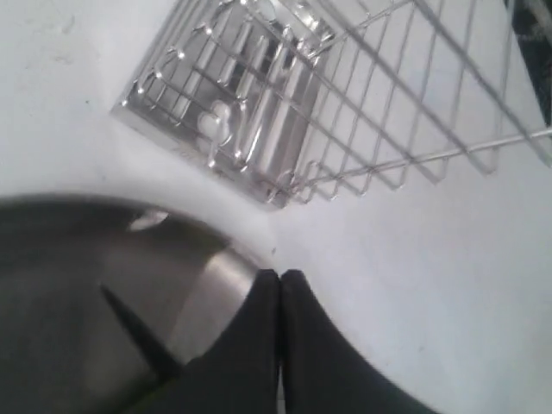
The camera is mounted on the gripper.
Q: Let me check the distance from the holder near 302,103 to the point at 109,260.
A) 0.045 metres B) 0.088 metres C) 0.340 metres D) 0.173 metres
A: D
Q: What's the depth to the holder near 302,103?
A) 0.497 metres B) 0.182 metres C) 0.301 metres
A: C
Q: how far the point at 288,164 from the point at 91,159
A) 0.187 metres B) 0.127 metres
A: B
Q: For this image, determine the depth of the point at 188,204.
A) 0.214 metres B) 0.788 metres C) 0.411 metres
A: A
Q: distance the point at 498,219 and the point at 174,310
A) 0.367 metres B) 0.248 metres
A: A
